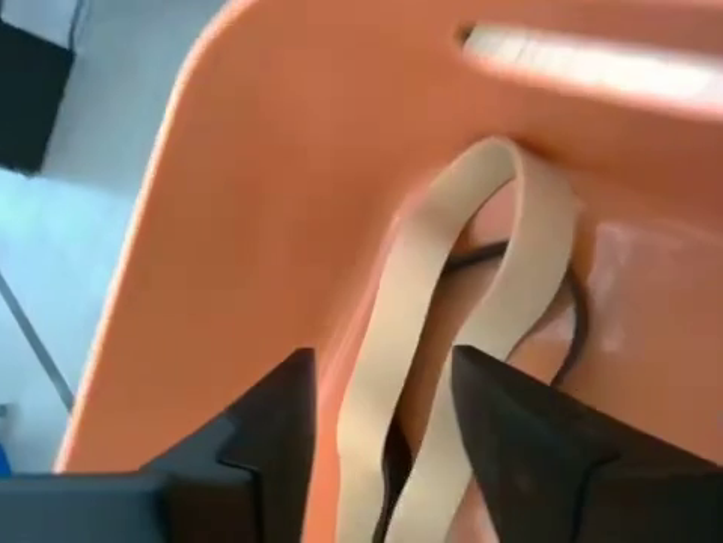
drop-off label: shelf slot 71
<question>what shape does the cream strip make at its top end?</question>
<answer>A rounded loop</answer>
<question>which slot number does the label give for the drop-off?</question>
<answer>Slot 71</answer>
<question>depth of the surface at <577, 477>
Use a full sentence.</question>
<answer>The surface at <577, 477> appears at a camera distance of 6.1cm.</answer>
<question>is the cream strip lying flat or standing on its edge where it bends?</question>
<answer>It's standing on its edge at the bend.</answer>
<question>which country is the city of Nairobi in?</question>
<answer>Nairobi is in Kenya.</answer>
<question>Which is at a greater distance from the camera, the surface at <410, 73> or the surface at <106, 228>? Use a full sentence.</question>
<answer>Comparing how far the surface at <410, 73> and the surface at <106, 228> are from the camera, the farther is the surface at <106, 228>.</answer>
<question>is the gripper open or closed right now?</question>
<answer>The gripper is open.</answer>
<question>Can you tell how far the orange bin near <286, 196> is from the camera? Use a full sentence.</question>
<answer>The orange bin near <286, 196> lies at roughly 12.9cm from the camera.</answer>
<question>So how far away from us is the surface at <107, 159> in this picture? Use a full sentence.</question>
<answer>The z-distance from the camera to the surface at <107, 159> is 176.0cm.</answer>
